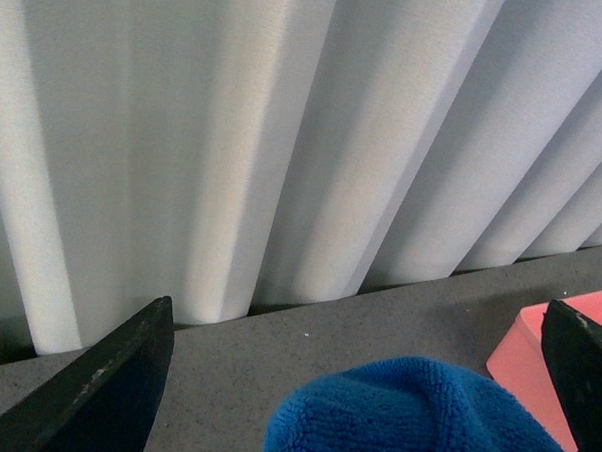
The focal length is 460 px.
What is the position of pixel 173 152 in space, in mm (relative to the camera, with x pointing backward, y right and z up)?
(-391, -108, 63)

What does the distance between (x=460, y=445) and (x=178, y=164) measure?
35.5cm

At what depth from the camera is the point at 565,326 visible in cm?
9.2

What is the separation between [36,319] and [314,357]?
0.30 metres

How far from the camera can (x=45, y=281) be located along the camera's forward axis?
0.39m

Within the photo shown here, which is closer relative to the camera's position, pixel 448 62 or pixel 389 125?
pixel 448 62

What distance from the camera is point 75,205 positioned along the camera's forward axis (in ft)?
1.21

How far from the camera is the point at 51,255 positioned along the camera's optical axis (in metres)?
0.38

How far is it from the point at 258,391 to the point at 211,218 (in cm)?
20.5

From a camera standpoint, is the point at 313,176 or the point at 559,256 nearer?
the point at 313,176

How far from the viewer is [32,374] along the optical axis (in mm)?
449

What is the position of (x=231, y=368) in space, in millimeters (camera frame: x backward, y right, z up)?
(-511, -77, -158)

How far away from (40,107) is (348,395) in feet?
0.93

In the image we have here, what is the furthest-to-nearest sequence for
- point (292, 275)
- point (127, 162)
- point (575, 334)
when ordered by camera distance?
point (292, 275), point (127, 162), point (575, 334)

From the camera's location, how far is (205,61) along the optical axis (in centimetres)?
32.8

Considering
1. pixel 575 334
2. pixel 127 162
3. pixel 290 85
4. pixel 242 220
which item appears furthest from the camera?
pixel 242 220

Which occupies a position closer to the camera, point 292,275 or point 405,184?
point 405,184

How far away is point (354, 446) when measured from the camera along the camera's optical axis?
89mm

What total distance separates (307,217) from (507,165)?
9.72 inches

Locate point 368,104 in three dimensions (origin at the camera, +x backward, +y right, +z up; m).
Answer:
(-0.402, 0.060, 0.107)

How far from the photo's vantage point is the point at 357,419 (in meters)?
0.09

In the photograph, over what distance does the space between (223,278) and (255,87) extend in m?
0.23

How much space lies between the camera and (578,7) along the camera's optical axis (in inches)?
15.76
